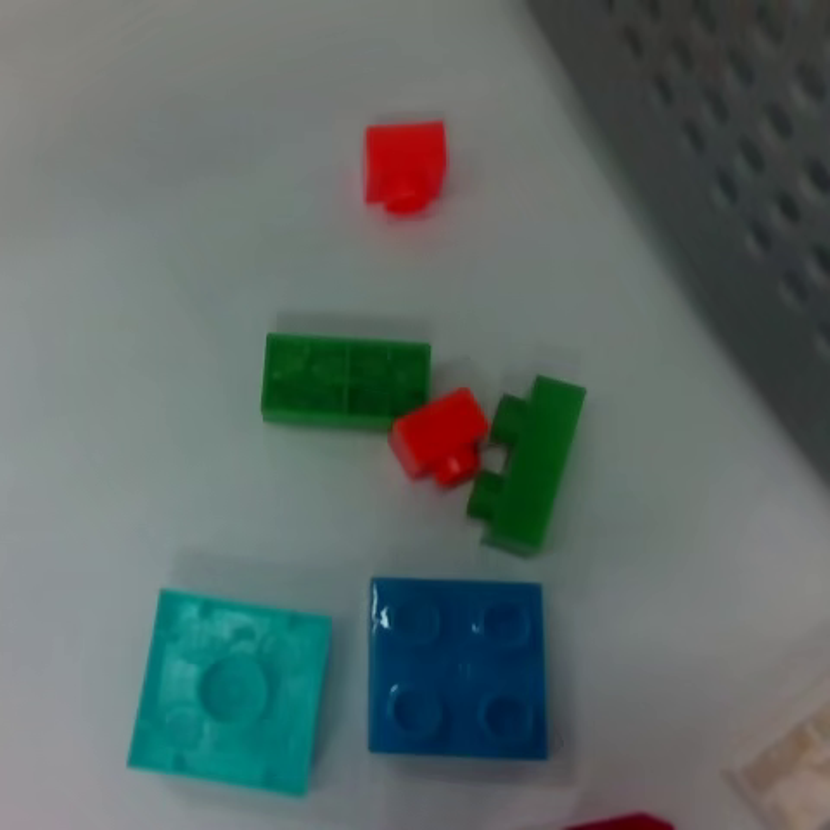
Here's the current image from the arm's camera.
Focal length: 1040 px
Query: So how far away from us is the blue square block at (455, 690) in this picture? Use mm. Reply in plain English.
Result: The depth of the blue square block at (455, 690) is 185 millimetres.
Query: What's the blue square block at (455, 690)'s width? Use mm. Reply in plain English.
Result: A grasp on the blue square block at (455, 690) requires a jaw opening of about 31 millimetres.
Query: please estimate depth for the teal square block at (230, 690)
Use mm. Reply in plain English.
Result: In camera coordinates, the teal square block at (230, 690) has a depth of 185 millimetres.
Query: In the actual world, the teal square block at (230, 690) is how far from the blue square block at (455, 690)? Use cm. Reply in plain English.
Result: The straight-line distance between the teal square block at (230, 690) and the blue square block at (455, 690) is 4.0 centimetres.
